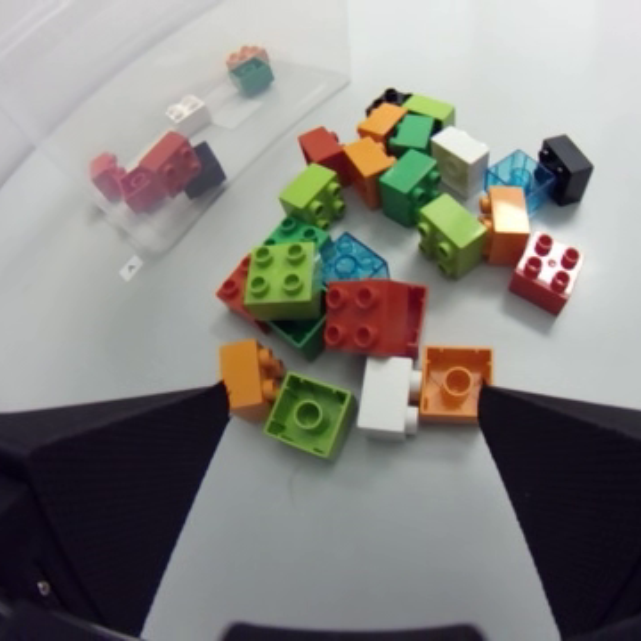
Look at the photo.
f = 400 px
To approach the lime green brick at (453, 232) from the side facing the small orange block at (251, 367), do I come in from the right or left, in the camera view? left
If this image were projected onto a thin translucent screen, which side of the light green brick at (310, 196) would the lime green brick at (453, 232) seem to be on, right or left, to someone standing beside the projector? right
